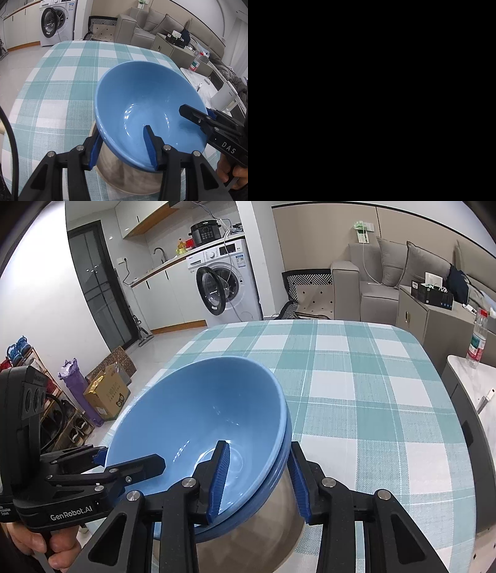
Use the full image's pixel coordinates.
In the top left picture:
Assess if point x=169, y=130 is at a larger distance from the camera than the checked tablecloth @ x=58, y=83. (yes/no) no
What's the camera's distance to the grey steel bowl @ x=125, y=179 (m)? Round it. roughly 0.14 m
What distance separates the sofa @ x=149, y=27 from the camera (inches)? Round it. roughly 55 in
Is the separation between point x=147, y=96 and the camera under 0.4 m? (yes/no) yes
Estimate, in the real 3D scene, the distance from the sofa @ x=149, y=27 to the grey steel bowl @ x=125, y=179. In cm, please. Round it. roughly 193 cm
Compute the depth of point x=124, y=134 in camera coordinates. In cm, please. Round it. roughly 15 cm
